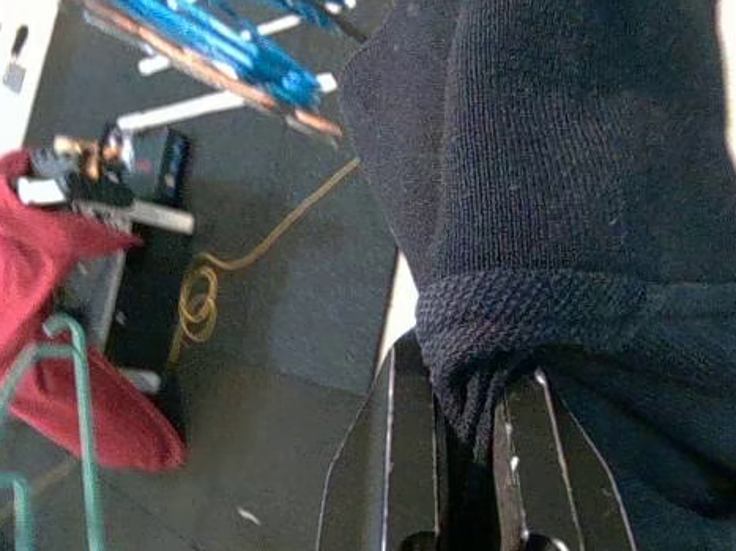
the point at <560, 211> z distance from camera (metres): 0.086
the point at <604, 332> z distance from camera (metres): 0.080
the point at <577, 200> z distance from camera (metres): 0.087
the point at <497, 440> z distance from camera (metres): 0.073
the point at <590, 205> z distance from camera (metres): 0.088
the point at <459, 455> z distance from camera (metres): 0.076
